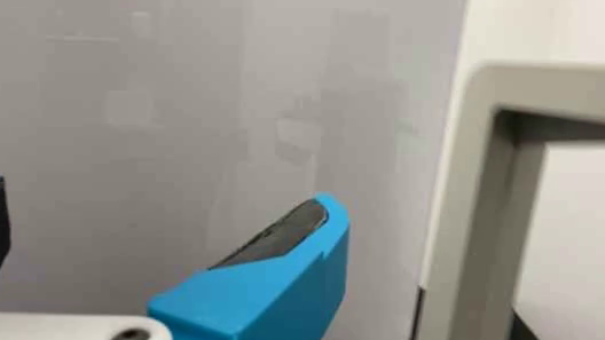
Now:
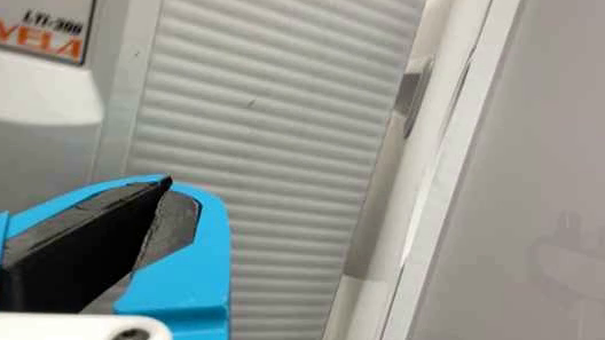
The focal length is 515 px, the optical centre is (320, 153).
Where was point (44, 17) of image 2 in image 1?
out of view
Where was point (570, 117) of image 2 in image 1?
out of view
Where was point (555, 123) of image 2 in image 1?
out of view
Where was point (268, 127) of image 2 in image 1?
out of view
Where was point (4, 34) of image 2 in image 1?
out of view
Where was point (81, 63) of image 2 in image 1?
out of view
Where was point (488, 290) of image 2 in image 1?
out of view
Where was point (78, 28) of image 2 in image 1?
out of view
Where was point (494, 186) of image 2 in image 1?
out of view
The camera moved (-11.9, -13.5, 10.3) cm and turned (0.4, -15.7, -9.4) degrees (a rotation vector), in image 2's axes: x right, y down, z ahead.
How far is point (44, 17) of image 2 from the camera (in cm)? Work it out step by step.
Same point in image 1: out of view, so can't triangulate
Estimated depth ≈ 20.9 cm
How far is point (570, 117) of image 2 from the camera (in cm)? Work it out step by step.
Same point in image 1: out of view, so can't triangulate
Estimated depth ≈ 16.1 cm
